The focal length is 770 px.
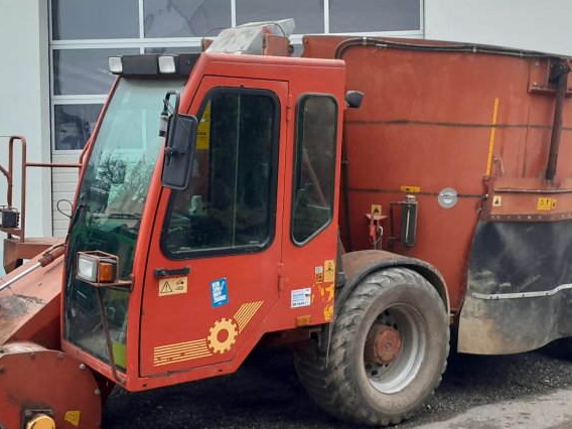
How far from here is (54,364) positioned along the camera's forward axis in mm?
3958

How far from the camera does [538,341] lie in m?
5.46

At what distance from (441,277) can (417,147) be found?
883mm

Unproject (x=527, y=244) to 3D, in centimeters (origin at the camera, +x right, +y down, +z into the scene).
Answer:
(168, 21, 534)

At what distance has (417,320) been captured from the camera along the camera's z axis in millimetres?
4892

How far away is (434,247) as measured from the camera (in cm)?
526

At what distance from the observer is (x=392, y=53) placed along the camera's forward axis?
5035 mm

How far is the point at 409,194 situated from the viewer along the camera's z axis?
521 centimetres

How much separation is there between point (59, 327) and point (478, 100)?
9.96ft

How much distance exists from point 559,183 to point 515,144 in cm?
51

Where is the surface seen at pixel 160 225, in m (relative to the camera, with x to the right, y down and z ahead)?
(-0.61, 0.05, 3.80)

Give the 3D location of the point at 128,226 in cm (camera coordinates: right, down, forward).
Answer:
(-80, 6, 394)

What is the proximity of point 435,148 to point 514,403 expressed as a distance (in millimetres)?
1837

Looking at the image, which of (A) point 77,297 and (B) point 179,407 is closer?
(A) point 77,297

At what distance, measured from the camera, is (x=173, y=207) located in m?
3.84

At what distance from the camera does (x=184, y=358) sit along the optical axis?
3961 mm

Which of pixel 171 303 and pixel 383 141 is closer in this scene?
pixel 171 303

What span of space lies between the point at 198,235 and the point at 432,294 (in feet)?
5.52

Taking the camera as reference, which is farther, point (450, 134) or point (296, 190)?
point (450, 134)

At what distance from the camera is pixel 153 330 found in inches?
151

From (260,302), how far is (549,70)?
2790 mm
